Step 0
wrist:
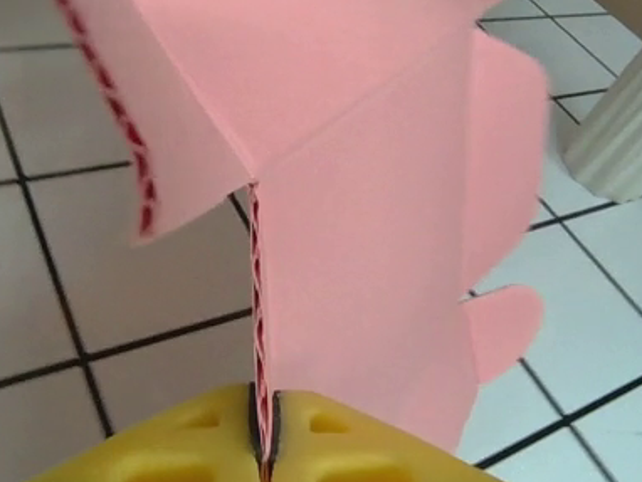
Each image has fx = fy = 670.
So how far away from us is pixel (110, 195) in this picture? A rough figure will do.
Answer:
0.32 m
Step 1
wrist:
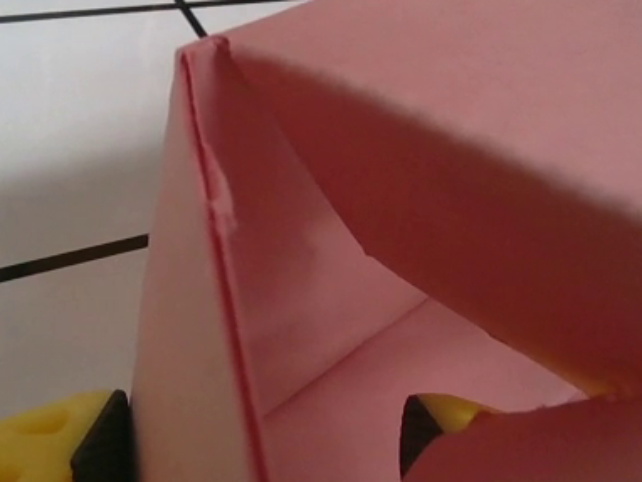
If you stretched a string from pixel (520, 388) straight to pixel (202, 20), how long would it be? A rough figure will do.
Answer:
0.16 m
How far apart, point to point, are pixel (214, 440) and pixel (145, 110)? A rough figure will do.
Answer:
0.14 m
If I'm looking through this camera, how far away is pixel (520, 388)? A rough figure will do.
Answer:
0.16 m
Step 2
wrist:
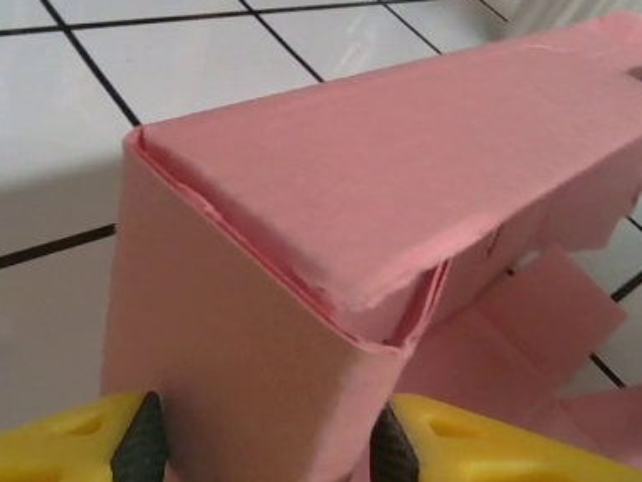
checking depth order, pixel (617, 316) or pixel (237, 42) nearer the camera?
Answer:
pixel (617, 316)
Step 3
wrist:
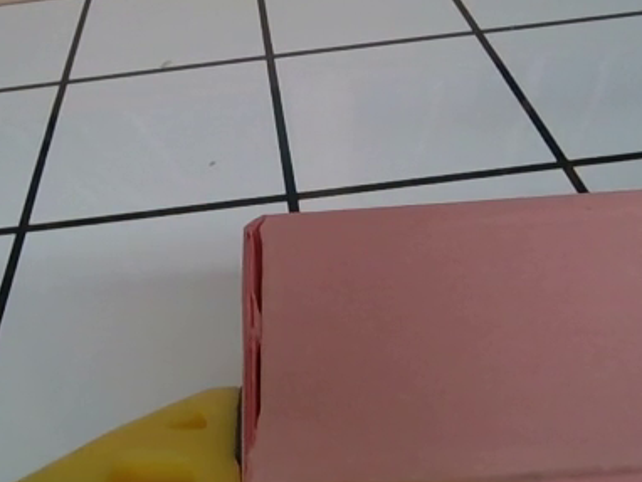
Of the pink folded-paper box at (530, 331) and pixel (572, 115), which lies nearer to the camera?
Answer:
the pink folded-paper box at (530, 331)
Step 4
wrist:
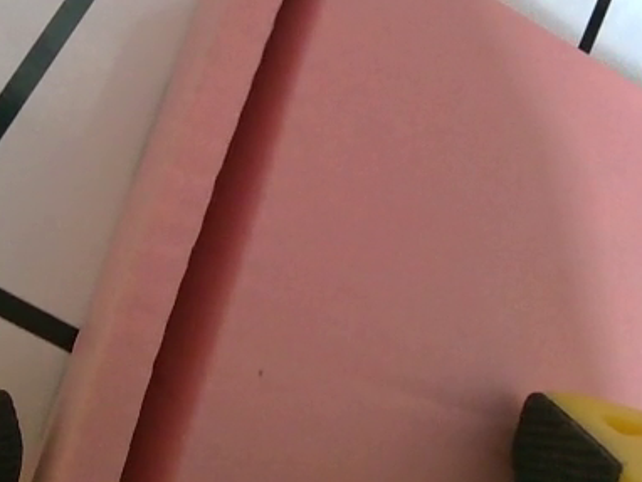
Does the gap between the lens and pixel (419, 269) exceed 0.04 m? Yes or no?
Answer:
yes
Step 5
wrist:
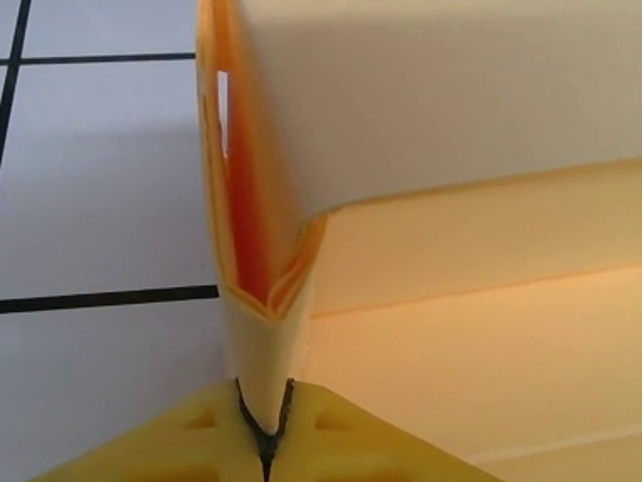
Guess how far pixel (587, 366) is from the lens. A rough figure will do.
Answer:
0.16 m
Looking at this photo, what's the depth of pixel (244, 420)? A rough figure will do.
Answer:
0.08 m
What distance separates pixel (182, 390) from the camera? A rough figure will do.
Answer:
0.15 m
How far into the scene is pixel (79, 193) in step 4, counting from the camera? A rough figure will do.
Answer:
0.11 m
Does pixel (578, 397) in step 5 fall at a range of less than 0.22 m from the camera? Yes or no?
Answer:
yes
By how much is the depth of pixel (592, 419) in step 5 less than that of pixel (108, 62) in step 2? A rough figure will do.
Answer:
0.09 m
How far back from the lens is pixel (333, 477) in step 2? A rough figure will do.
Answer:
0.08 m
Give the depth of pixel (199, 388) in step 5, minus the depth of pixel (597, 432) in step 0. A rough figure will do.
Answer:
-0.18 m
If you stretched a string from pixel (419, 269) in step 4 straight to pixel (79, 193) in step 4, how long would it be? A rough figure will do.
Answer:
0.06 m
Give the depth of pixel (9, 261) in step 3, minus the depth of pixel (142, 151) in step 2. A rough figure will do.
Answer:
0.14 m
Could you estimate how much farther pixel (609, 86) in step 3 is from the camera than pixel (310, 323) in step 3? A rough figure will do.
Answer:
0.21 m
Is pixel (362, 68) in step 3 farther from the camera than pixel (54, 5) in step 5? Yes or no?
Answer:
yes
